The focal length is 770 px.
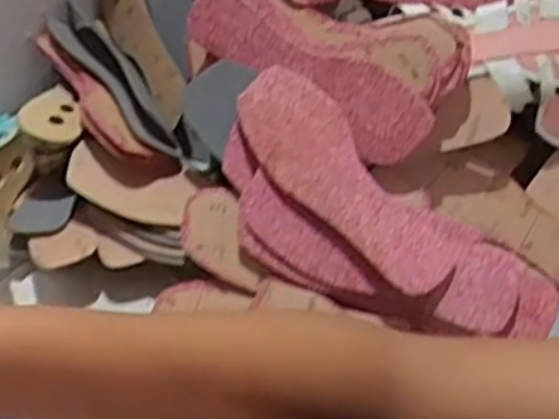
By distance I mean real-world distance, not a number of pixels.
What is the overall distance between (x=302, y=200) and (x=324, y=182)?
0.081ft

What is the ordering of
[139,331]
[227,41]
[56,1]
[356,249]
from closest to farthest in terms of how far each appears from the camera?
[139,331]
[356,249]
[227,41]
[56,1]

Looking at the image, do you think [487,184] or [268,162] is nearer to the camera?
[268,162]

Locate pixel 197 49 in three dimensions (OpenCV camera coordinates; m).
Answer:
(-0.077, -0.151, 0.750)

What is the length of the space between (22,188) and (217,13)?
0.907 feet

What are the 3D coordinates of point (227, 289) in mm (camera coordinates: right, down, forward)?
(-46, 72, 690)

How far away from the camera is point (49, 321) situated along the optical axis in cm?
29.3

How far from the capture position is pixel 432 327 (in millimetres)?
655

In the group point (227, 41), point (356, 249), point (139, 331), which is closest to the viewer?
point (139, 331)

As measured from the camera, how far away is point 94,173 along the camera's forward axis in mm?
756

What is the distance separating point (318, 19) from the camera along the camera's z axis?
74.9 cm

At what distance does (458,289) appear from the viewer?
63.5 centimetres

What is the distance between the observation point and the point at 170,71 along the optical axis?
0.80 m

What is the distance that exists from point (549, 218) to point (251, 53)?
339 mm

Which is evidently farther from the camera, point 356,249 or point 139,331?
point 356,249

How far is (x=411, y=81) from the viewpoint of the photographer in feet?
2.28

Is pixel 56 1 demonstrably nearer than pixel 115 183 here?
No

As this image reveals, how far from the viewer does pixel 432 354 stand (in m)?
0.34

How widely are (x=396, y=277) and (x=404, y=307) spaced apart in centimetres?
3.5

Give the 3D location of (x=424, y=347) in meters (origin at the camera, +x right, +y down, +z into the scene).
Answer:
(0.065, 0.062, 0.343)

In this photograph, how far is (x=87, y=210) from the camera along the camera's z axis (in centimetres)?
75.3

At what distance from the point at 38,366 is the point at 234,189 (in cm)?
43.0

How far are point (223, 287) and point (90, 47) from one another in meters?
0.32
